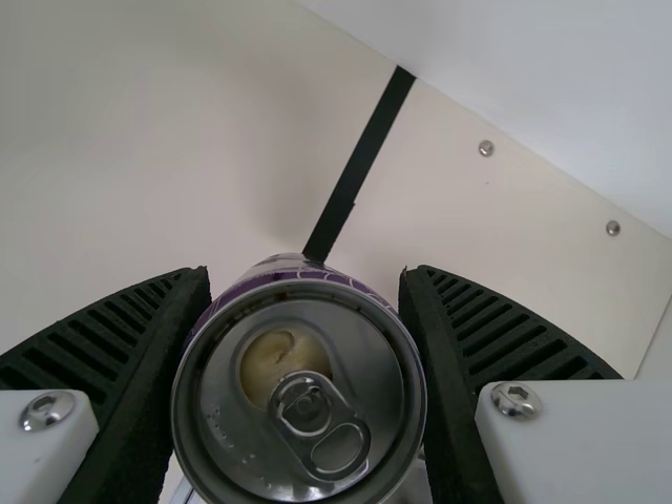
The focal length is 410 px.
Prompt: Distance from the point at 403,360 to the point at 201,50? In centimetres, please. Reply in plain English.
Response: I get 29.3 cm.

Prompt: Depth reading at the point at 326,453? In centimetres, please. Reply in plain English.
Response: The camera is 8.5 cm from the point at 326,453.

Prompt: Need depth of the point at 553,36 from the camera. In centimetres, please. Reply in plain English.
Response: 22.7 cm from the camera.

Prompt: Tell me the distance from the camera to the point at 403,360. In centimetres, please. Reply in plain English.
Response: Roughly 9.0 cm.

